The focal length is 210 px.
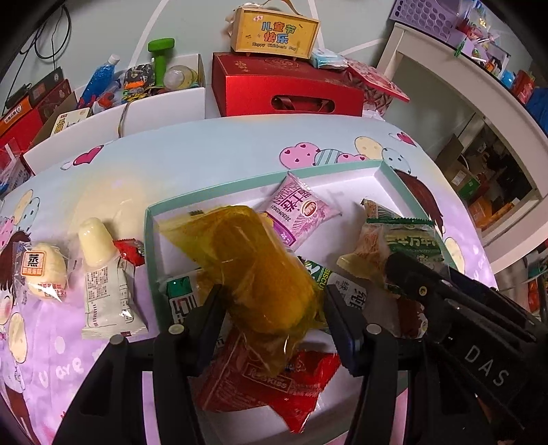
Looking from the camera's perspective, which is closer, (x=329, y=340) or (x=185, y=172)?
(x=329, y=340)

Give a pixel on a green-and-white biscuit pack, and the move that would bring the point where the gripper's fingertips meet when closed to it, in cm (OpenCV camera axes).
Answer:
[179, 298], offset (-6.4, 0.9, 0.1)

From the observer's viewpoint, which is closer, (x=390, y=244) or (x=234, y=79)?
(x=390, y=244)

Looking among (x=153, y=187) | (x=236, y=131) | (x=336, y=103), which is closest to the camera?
(x=153, y=187)

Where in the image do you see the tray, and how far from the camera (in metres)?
[386,170], 0.249 metres

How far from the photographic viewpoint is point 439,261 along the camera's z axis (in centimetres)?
11.4

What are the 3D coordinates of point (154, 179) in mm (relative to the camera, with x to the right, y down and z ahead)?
(-138, -66, 211)

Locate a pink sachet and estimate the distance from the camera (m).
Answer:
[301, 214], 0.169 m

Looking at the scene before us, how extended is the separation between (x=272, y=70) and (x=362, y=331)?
469 mm

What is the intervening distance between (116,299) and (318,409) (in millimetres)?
188

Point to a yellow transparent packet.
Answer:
[253, 270]

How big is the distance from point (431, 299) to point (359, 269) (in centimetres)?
8.9

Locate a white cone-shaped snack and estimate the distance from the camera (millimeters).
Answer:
(96,242), 135 millimeters

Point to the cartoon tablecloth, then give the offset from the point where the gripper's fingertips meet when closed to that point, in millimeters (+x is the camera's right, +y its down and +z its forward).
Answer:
(205, 153), offset (-85, -138, 113)

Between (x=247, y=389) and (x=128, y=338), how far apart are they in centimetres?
11.1

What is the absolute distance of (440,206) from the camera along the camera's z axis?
0.859 ft

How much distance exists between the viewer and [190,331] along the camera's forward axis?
7.3 centimetres

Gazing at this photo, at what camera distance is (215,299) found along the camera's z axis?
95 mm

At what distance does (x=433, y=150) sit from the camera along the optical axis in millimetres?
1095

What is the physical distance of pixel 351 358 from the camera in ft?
0.213

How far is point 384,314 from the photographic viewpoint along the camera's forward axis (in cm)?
17.2

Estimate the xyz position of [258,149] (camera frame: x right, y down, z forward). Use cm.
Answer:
(-1.9, -11.4, 26.1)

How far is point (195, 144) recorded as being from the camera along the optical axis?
0.250 m
